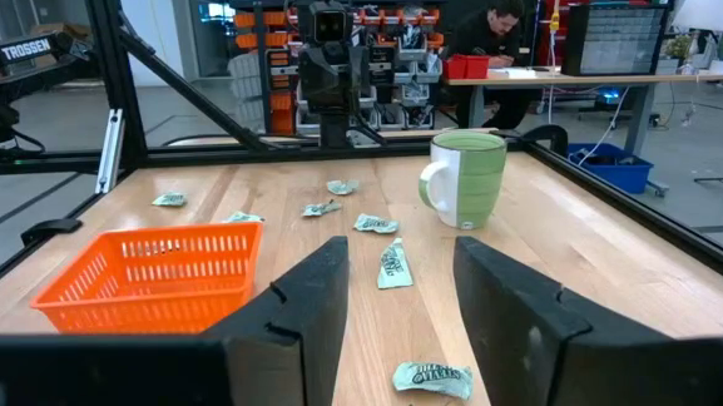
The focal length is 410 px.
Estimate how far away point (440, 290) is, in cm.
38.5
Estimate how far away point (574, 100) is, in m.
4.53
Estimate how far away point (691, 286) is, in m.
0.38
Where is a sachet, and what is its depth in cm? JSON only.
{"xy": [431, 377], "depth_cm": 27.4}
